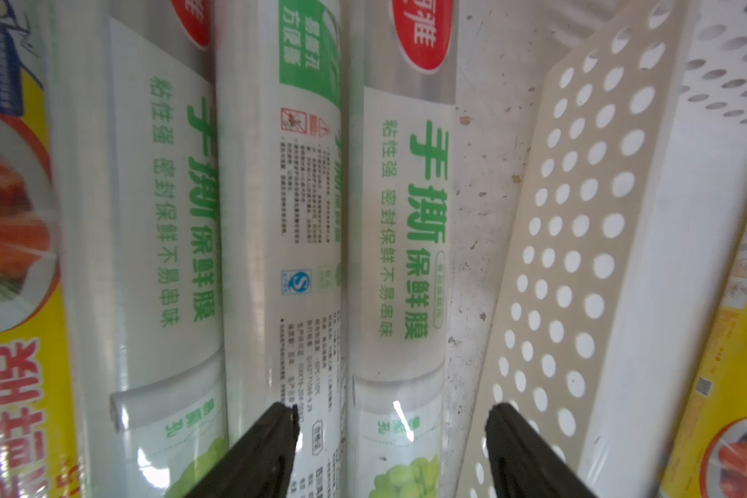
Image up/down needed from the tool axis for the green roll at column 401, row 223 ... up
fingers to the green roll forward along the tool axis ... 1.7 in
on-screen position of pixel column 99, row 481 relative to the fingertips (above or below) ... below
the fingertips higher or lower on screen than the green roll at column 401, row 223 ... lower
